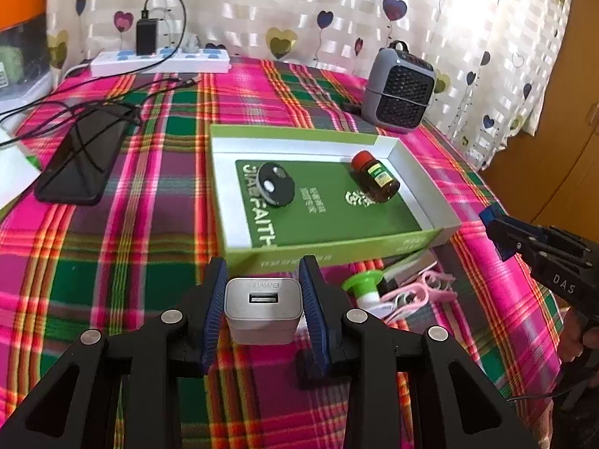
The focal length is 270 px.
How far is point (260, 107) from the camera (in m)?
0.374
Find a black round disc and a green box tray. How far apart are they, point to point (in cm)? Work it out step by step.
Black round disc: pixel (277, 185), depth ≈ 24.1 cm
Green box tray: pixel (332, 247), depth ≈ 18.5 cm
Difference in the image plane ≈ 5.8 cm
Depth difference = 24.1 - 18.5 = 5.6 cm
Total distance = sqrt(difference in the image plane^2 + depth difference^2) = sqrt(5.8^2 + 5.6^2) = 8.1 cm
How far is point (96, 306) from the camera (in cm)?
15.2
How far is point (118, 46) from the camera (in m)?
0.465
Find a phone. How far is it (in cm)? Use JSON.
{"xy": [83, 158], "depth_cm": 23.5}
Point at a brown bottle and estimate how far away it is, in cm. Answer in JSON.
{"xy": [377, 182], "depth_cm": 26.2}
